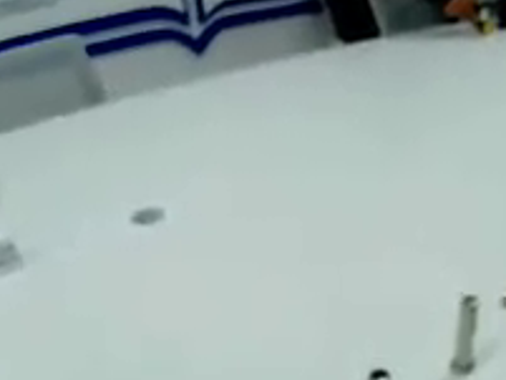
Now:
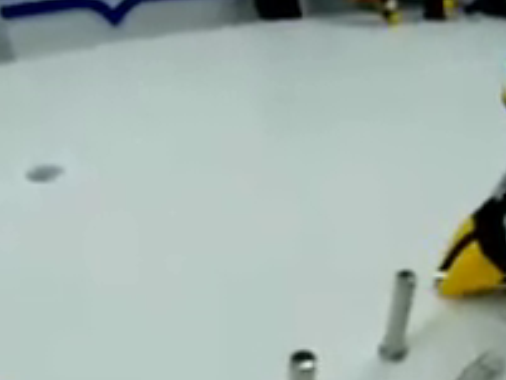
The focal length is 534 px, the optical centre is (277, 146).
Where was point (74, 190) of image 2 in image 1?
[176, 230]
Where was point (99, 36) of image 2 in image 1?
[185, 69]
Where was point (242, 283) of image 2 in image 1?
[331, 309]
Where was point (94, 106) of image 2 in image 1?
[187, 147]
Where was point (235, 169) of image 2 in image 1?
[322, 202]
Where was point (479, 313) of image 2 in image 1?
out of view
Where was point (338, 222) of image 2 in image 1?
[417, 248]
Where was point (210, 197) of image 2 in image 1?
[300, 230]
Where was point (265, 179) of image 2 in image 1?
[350, 210]
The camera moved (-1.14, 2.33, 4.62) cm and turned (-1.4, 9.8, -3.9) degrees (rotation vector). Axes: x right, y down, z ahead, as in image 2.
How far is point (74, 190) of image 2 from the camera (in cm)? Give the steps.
Same point in image 1: (176, 230)
Lens distortion: too large to triangulate
Estimated depth ~ 47.9 cm
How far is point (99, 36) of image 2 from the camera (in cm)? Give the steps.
Same point in image 1: (185, 69)
Lens distortion: too large to triangulate
Estimated depth ~ 227.1 cm
